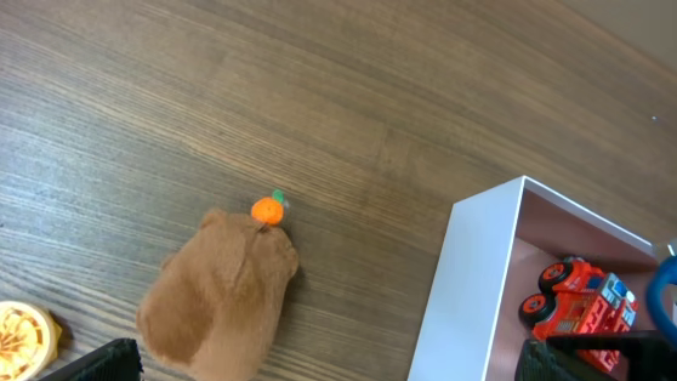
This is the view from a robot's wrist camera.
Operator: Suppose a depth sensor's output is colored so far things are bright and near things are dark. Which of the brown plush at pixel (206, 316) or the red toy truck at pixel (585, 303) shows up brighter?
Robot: The red toy truck
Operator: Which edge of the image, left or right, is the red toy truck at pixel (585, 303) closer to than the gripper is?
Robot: Right
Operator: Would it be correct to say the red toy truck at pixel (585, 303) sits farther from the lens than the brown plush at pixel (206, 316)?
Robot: Yes
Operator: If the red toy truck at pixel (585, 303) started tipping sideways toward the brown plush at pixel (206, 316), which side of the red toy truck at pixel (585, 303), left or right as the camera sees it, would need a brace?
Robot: Left
